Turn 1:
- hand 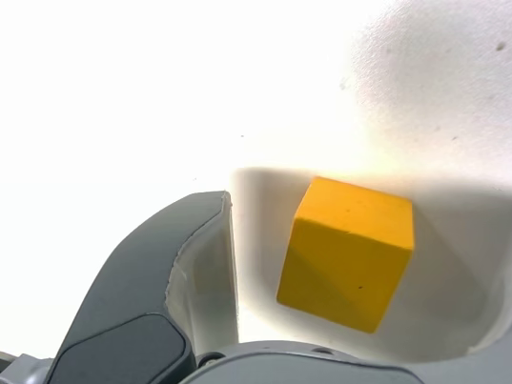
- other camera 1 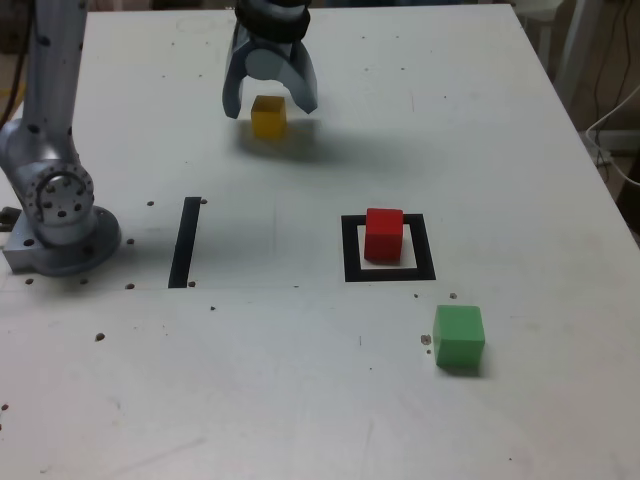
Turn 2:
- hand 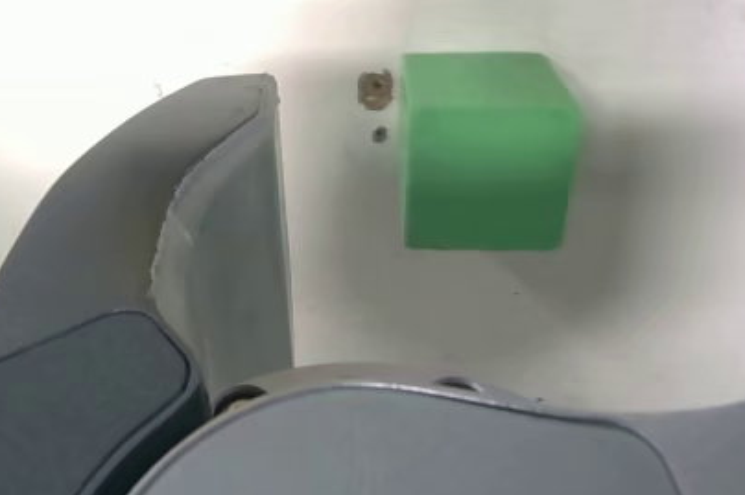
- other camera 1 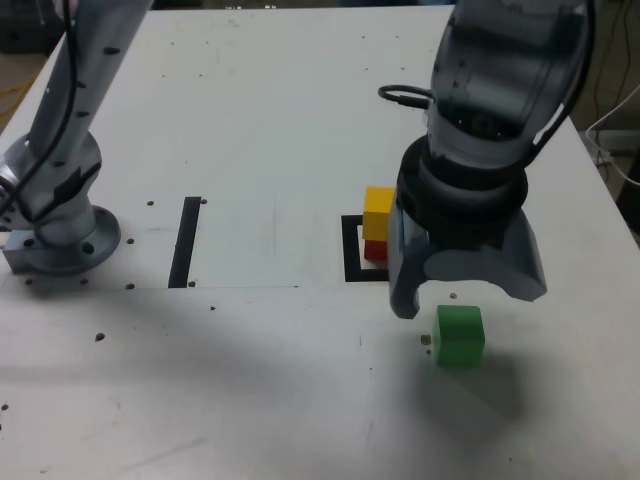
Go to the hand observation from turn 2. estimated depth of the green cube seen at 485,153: 16.9 centimetres.
